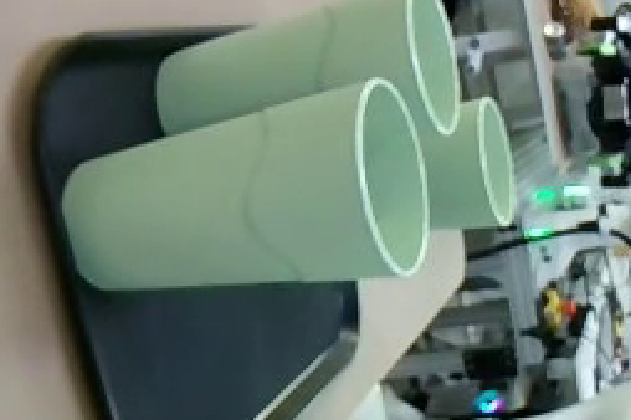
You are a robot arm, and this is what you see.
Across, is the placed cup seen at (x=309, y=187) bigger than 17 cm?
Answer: No.
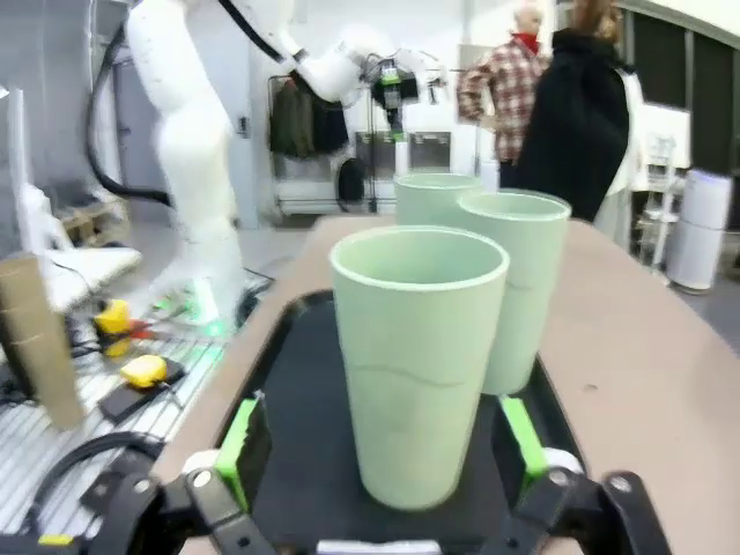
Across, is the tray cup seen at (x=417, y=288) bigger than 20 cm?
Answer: No.
